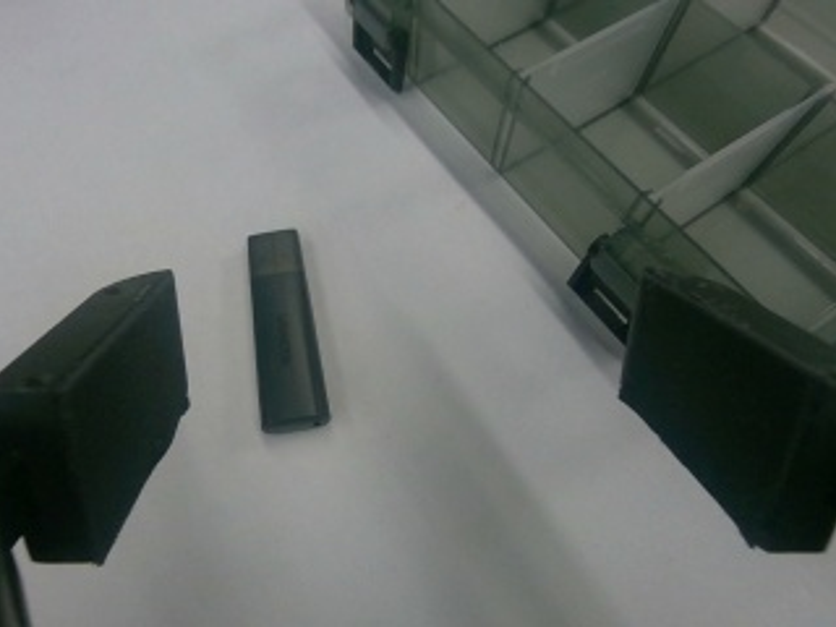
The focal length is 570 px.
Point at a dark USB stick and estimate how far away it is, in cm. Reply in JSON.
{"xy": [286, 348], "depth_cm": 15.5}
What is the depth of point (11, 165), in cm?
19.7
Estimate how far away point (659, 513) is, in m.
0.143
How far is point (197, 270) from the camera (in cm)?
17.8
